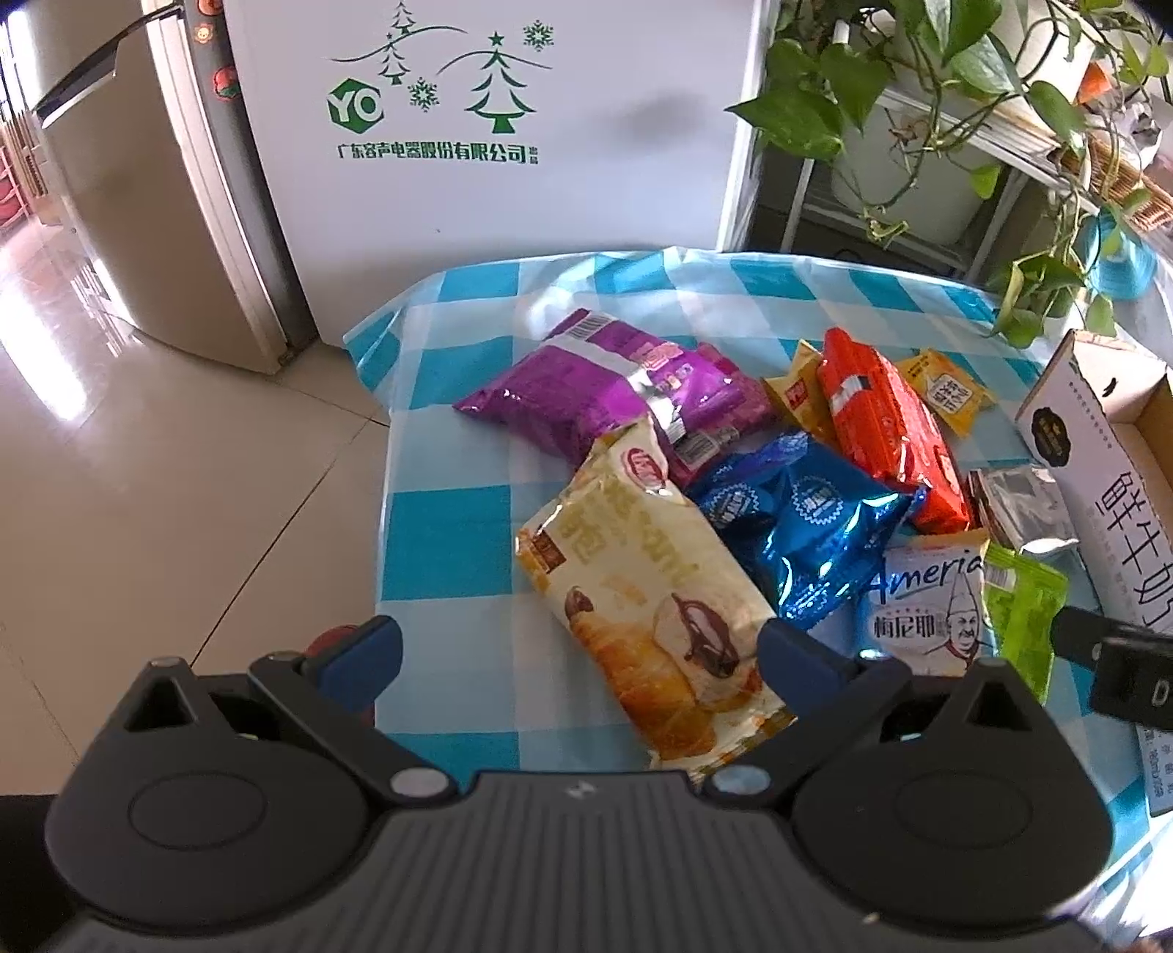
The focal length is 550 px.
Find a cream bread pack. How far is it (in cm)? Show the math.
Location: (646, 602)
Endpoints: (586, 650), (733, 556)
Span in the image = √((733 − 586)² + (650 − 556)²) = 174 px
Real span ≈ 5.6 cm
Depth = focal length × real span / span in the image = 550 × 5.6 / 174 = 17.7 cm
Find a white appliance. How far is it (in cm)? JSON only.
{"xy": [499, 125], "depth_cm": 36.6}
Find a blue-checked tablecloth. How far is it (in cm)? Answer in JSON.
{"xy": [448, 543], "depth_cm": 23.4}
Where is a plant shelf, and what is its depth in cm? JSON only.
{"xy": [954, 111], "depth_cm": 24.8}
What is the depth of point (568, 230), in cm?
42.9
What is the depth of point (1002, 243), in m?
0.44
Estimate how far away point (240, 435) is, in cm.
65.1
